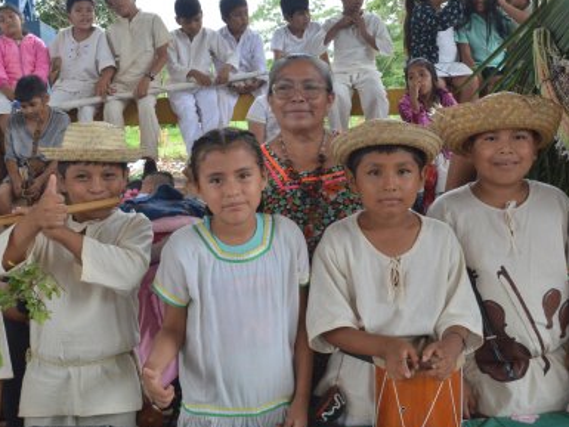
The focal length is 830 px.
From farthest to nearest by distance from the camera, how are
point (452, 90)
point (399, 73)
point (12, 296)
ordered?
point (399, 73)
point (452, 90)
point (12, 296)

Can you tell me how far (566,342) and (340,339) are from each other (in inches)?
31.1

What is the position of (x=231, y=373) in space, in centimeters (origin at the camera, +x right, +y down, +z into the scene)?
(-16, 47, 245)

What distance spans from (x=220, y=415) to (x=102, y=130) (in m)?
1.06

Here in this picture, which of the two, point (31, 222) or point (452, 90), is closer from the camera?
point (31, 222)

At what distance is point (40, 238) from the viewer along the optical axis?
107 inches

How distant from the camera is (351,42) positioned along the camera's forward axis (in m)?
7.33

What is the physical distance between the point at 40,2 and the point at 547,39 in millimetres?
16888

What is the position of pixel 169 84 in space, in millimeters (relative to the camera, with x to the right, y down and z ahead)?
(-1017, -1131, 7294)

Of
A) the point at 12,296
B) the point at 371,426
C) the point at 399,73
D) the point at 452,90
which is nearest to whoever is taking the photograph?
the point at 12,296

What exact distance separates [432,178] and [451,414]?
194 centimetres

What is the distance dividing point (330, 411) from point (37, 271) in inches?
38.6

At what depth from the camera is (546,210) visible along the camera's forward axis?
272cm

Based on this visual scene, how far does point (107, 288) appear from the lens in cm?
270

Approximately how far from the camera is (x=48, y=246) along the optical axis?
272 cm

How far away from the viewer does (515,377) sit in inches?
102

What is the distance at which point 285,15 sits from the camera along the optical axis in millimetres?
7313

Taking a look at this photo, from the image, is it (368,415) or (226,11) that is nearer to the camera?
(368,415)

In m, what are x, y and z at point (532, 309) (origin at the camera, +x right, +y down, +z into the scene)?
(0.76, 0.30, 2.64)

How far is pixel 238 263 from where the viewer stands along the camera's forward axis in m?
2.47

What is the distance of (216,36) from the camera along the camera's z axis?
740 centimetres

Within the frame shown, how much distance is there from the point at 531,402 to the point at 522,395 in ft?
0.12

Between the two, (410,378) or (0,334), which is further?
(0,334)
